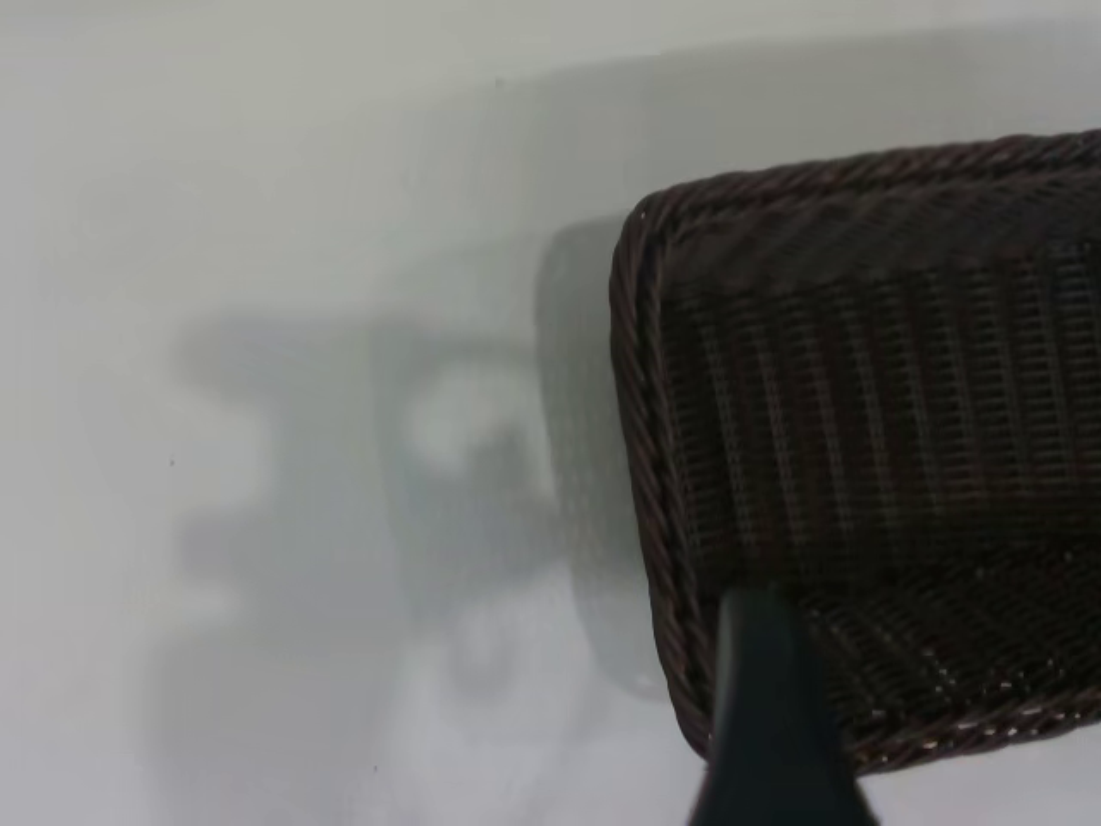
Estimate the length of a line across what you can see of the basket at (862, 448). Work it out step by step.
Physical span ≈ 19.9 cm
Edges: (846, 159), (915, 764)
Span in the image = √((915 - 846)² + (764 - 159)²) = 609 px
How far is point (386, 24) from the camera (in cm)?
42.9
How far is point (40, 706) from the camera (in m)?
0.396
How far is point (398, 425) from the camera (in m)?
0.424
